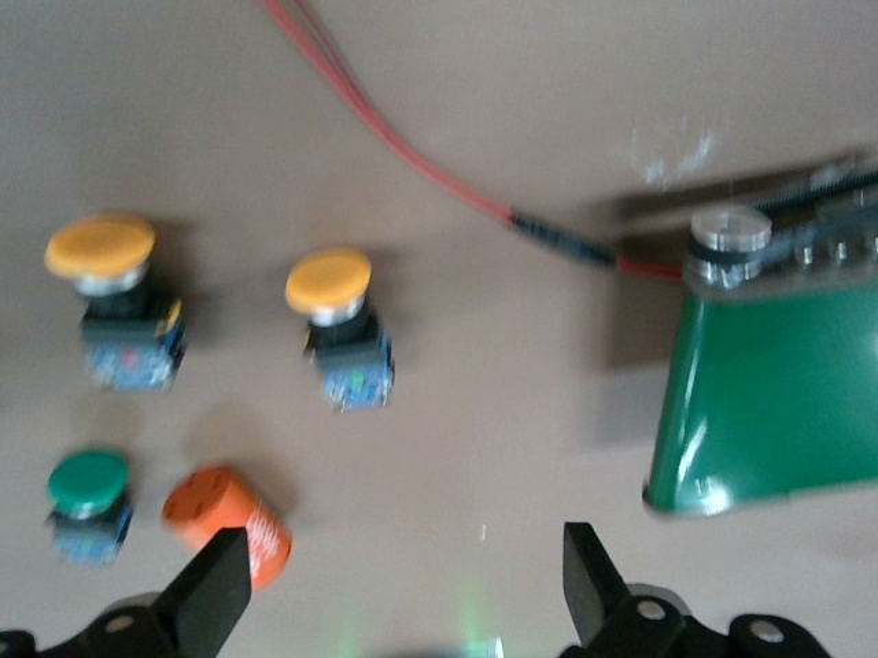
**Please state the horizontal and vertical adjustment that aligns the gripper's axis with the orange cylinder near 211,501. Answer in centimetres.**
It's 13.1 centimetres left and 5.2 centimetres down.

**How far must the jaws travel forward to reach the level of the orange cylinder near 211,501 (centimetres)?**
About 15.3 centimetres.

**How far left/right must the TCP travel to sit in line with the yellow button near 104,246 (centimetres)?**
I'd say 13.2 centimetres left.

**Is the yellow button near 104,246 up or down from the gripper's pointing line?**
It's up in the gripper's frame.

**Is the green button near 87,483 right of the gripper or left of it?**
Left.

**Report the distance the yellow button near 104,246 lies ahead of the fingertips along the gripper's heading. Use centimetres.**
Close to 6.5 centimetres.

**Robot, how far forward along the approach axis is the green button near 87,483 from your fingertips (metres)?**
0.141 metres along the approach axis.

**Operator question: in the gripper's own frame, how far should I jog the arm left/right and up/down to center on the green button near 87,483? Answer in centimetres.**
The gripper should go 19.8 centimetres left and 3.7 centimetres down.

